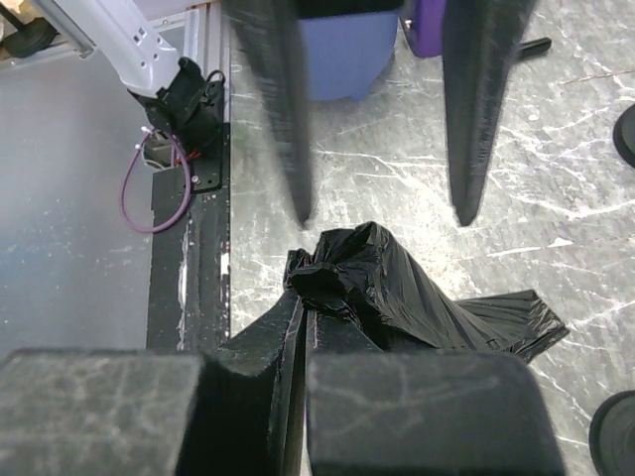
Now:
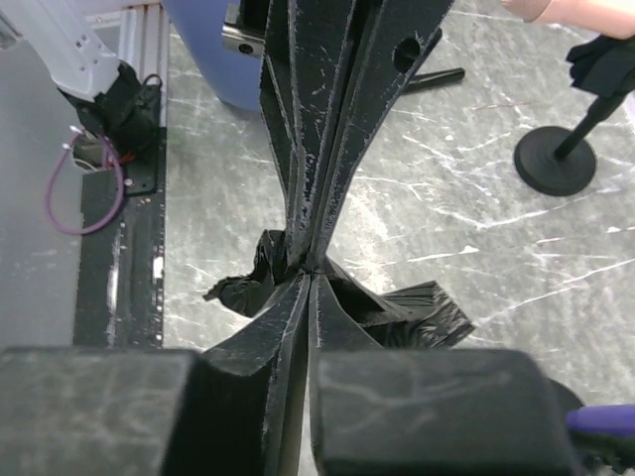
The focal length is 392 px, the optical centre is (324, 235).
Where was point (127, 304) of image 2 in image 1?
[196, 300]
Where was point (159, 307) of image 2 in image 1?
[226, 304]
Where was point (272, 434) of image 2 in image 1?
on the gripper
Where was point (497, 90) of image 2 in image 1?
[591, 60]
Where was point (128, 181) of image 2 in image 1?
[195, 178]
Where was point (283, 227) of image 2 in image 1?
[349, 221]
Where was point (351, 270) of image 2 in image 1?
[425, 265]
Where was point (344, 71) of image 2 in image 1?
moved
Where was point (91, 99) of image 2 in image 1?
[154, 95]
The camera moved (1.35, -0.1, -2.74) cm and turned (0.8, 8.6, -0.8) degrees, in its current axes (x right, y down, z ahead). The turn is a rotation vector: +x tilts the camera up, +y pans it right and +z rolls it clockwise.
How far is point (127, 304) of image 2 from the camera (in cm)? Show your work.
Same point in image 1: (196, 300)
Lens distortion: small
Corrected for the turn = (196, 300) rotated by (-0.8, -8.6, 0.8) degrees = (126, 308)
Parallax in y = 308 - 304 = 4 px, too small to triangulate
Estimated depth ~ 52.1 cm
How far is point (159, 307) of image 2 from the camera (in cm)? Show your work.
Same point in image 1: (226, 304)
Lens distortion: small
Corrected for the turn = (226, 304) rotated by (-0.8, -8.6, 0.8) degrees = (159, 311)
Parallax in y = 311 - 307 = 4 px, too small to triangulate
Estimated depth ~ 51.9 cm
